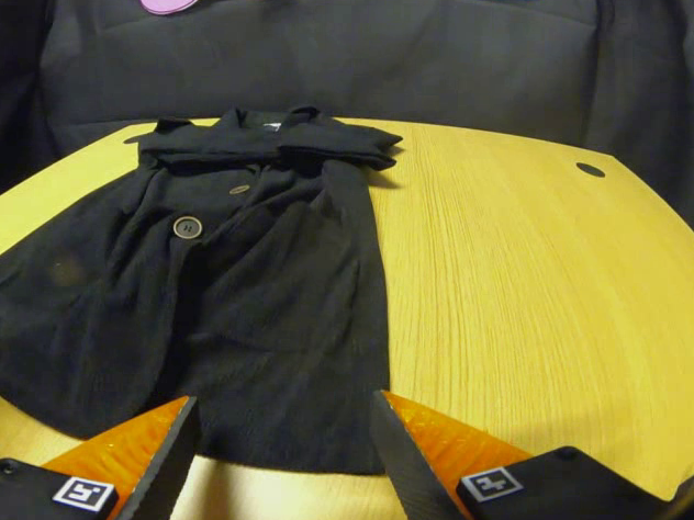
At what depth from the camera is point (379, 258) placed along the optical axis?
25.8cm

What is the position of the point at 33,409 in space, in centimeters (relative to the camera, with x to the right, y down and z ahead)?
(-16.3, 9.2, 12.2)

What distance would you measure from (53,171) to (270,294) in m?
0.522

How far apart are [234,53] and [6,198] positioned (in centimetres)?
58.0

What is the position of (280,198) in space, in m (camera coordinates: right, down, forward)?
(-0.053, -0.058, 0.290)

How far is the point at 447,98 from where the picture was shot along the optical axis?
634mm

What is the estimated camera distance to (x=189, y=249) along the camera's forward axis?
0.678 ft

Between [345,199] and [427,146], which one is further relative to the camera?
[427,146]

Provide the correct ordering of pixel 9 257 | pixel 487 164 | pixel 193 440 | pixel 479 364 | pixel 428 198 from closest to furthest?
1. pixel 193 440
2. pixel 479 364
3. pixel 9 257
4. pixel 428 198
5. pixel 487 164

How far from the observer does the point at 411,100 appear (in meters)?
0.655

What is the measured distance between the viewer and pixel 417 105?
65.9 cm

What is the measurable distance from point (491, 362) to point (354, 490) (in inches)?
4.27

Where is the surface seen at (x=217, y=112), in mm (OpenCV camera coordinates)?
(-286, -403, 755)

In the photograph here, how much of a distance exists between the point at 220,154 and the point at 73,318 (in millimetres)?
257

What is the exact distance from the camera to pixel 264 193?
0.308 m

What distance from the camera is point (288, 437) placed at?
14.5 cm

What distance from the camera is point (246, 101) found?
72.8 cm

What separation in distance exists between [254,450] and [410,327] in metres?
0.118

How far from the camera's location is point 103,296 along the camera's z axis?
169mm

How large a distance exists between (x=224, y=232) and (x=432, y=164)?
0.301 metres

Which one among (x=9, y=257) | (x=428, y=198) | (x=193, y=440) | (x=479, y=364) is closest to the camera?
(x=193, y=440)

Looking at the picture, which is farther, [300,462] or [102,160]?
[102,160]
